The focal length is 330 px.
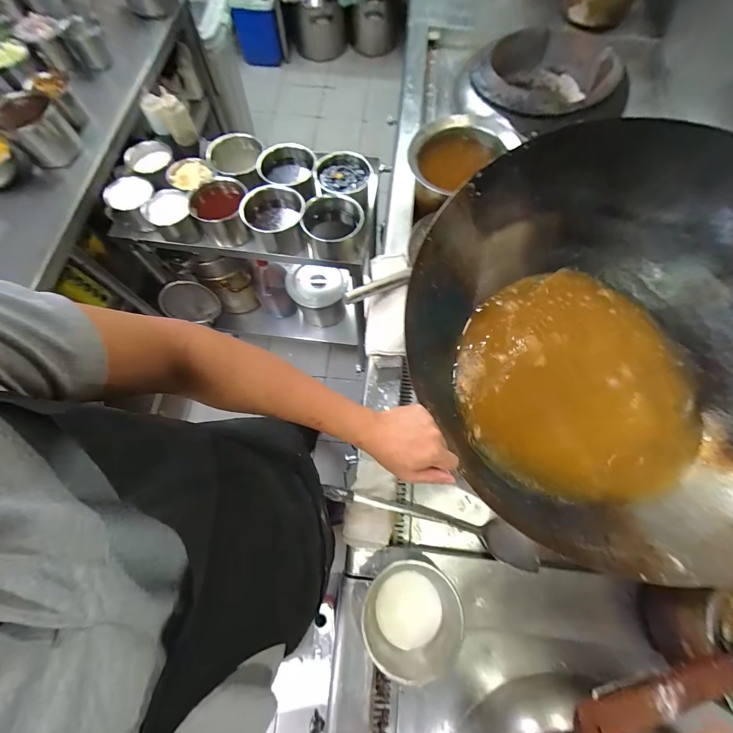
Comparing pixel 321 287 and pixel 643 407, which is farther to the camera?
pixel 321 287

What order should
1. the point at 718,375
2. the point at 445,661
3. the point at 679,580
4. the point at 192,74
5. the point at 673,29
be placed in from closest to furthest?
1. the point at 679,580
2. the point at 445,661
3. the point at 718,375
4. the point at 673,29
5. the point at 192,74

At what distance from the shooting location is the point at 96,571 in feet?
0.600

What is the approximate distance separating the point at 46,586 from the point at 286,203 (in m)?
0.919

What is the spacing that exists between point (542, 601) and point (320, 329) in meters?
1.104

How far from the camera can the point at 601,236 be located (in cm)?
63.6

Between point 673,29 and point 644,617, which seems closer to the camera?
point 644,617

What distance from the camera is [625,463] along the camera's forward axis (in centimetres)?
57.6

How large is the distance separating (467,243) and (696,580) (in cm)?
59.8

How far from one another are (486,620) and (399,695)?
0.702 feet

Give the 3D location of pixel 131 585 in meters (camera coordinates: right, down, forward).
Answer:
(-0.139, 0.130, 0.195)

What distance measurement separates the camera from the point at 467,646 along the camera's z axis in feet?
2.084

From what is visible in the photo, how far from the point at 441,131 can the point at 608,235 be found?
1.644ft

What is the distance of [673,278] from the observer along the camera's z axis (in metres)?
0.626

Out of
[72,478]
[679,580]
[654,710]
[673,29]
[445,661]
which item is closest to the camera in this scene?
[72,478]

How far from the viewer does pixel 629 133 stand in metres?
0.520

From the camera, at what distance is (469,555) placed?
67.1 centimetres

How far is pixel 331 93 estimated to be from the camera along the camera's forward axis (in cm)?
195.4

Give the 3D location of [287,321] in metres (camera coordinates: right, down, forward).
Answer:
(-0.341, -0.192, 1.415)

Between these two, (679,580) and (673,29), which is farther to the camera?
(673,29)

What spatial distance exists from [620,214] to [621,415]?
37.0cm

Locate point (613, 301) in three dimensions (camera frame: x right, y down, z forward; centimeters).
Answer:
(49.9, -13.2, 66.7)

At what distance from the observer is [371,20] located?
6.074ft
